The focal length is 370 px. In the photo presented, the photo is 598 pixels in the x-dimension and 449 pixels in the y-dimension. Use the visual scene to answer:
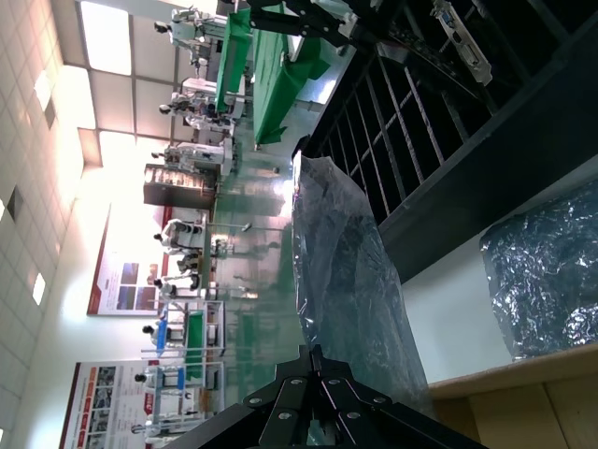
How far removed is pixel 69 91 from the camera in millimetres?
6636

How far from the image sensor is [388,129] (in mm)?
534

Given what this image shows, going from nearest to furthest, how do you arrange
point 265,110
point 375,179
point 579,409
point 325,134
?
point 579,409 → point 375,179 → point 325,134 → point 265,110

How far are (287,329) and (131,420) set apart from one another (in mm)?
4197

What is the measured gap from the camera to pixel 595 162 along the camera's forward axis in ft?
1.24

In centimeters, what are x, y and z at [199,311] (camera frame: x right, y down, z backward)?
(-173.2, 157.0, -653.5)

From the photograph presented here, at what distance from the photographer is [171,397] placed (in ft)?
19.75

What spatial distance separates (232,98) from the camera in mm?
5209

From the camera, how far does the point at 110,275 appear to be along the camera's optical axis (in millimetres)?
6978

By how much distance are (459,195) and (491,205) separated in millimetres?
59

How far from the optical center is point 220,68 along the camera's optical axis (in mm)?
4481

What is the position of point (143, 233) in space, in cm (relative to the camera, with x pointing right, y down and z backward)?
(-313.5, 21.4, -748.8)

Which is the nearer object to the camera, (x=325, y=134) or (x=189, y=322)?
(x=325, y=134)

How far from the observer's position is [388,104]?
0.56 m

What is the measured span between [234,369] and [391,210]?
5.51 metres

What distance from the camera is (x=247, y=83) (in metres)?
5.09

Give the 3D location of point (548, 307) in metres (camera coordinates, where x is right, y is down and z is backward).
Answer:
(0.281, 0.094, -0.405)

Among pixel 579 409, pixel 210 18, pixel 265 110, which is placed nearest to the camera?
pixel 579 409

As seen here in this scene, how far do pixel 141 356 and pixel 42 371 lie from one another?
5.041 ft

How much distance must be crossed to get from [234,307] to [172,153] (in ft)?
9.86

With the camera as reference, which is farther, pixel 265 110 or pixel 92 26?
pixel 92 26

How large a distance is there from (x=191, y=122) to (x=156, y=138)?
5.759ft
